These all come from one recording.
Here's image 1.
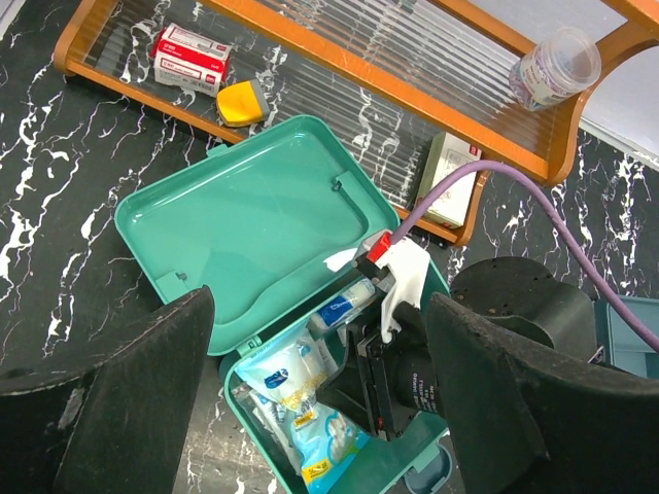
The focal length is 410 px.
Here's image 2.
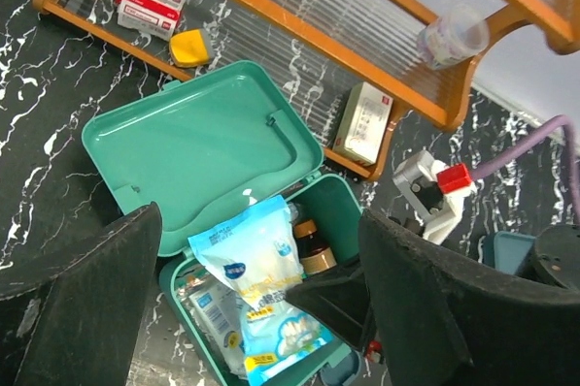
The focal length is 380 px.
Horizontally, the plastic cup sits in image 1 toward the right.
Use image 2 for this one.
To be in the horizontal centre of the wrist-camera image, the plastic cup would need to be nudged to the left.
